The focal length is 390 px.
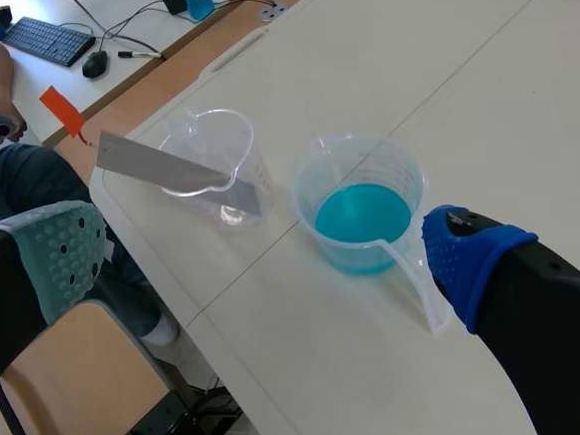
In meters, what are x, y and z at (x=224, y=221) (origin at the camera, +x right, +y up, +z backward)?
(-0.063, -0.003, -0.382)

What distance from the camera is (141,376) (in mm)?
563

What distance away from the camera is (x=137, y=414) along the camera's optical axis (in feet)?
1.762

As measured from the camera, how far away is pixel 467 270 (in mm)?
94

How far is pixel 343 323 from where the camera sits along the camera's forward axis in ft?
1.043

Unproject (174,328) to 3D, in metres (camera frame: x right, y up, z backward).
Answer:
(-0.416, -0.400, -1.434)

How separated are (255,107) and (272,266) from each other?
0.211 m

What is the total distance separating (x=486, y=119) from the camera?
37.8cm

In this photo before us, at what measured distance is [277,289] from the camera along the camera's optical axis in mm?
348

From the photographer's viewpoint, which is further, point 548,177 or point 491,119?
point 491,119

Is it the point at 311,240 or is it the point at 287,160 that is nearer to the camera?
the point at 311,240

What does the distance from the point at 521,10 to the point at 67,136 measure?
0.926 meters

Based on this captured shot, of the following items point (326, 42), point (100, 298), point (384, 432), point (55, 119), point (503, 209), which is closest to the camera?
point (384, 432)

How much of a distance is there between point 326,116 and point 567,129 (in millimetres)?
235

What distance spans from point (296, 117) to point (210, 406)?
388 mm

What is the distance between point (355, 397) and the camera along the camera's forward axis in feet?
0.948

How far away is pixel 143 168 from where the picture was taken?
0.325 metres

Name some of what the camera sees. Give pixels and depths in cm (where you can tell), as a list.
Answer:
- keyboard [48, 39]: 114.6 cm
- blue beaker [360, 208]
- plate [169, 166]: 34.5 cm
